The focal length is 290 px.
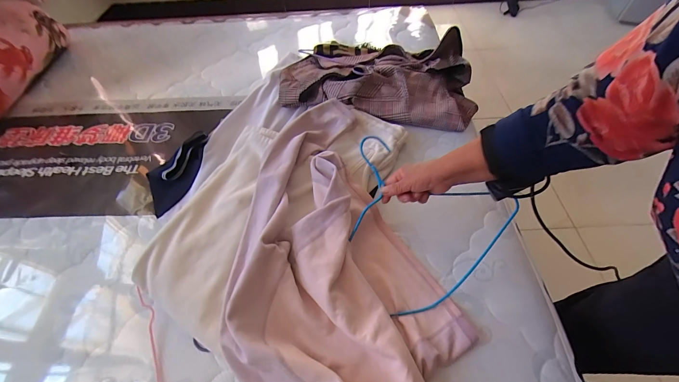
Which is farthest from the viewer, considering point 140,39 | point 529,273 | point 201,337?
point 140,39

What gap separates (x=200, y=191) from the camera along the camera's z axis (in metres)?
0.558

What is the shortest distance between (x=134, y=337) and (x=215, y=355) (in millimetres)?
149

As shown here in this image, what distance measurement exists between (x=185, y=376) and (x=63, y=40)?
1077 mm

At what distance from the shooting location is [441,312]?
46.6 cm

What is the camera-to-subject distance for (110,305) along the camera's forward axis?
510mm

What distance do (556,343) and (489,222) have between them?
0.213 m

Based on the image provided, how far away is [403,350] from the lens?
1.348ft

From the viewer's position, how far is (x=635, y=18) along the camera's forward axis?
5.872 feet

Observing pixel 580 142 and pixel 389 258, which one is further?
pixel 389 258

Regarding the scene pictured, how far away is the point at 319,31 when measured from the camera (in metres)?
0.994

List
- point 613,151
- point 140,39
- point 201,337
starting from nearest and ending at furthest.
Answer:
point 613,151, point 201,337, point 140,39

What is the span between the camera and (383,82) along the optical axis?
0.709 meters

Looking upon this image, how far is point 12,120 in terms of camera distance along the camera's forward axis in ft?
2.510

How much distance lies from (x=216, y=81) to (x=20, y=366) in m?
0.692

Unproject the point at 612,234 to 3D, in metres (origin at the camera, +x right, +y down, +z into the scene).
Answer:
(0.953, 0.151, 1.021)

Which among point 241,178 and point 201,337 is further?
point 241,178

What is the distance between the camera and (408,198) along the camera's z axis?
47.9 cm

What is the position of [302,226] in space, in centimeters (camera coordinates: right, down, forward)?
(-6.2, 5.8, 48.3)

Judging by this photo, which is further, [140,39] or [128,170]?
[140,39]

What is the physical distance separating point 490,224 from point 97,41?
4.136 feet

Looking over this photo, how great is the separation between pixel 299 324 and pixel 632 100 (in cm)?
47.1

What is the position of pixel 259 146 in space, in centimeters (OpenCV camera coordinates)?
(-16.8, -9.3, 61.6)
